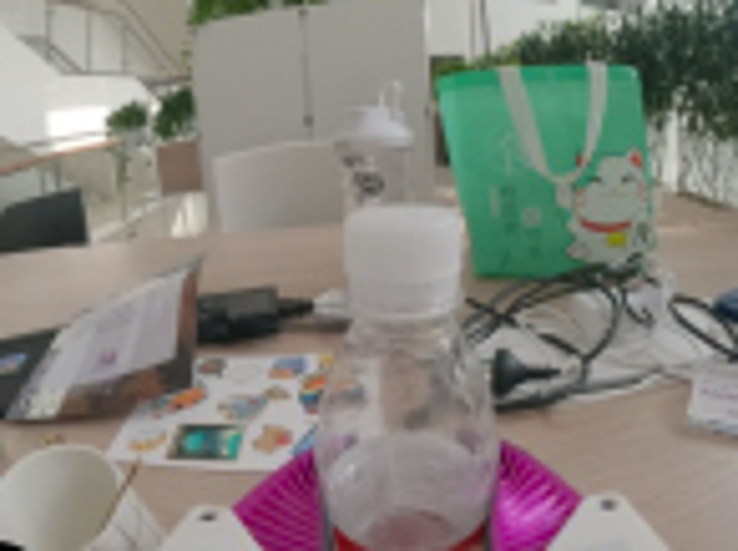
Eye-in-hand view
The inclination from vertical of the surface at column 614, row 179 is 6 degrees.
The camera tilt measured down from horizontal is 21 degrees.
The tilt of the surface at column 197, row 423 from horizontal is 0 degrees.
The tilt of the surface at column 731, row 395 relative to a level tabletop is 3 degrees.
